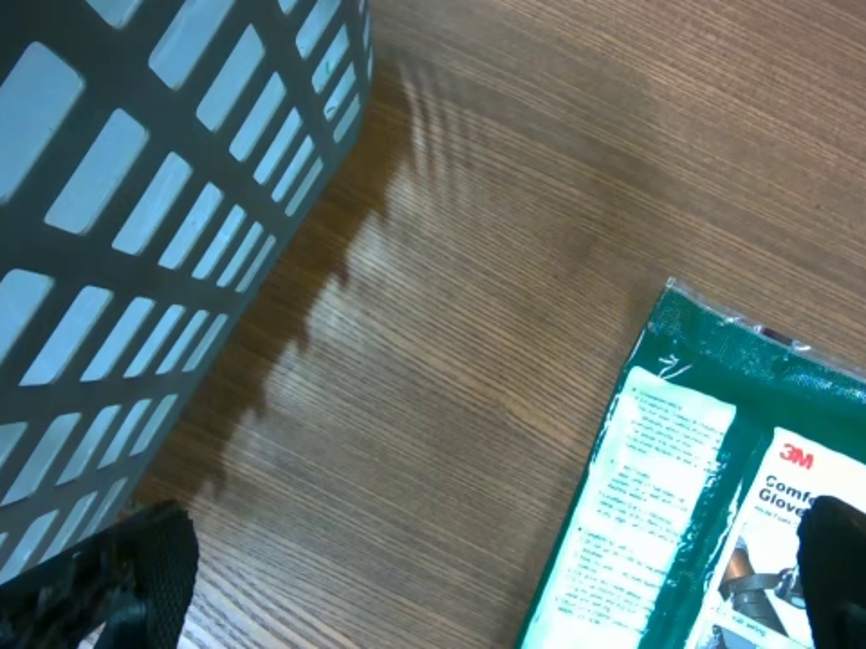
Question: If you pull the grey lattice basket @ <141, 123> toward the centre of the photo, on which side of it are you, right or left?
Answer: right

Question: If this photo were cropped to just its right half, would most of the grey lattice basket @ <141, 123> survive the crop?
Answer: no

Question: Suppose someone nudged the packet @ <749, 429> farther from the gripper. In the camera's view, would it shift left or right?
Answer: right

Question: Which half of the picture (left or right) would you mask so that the packet @ <749, 429> stays visible?
Answer: left

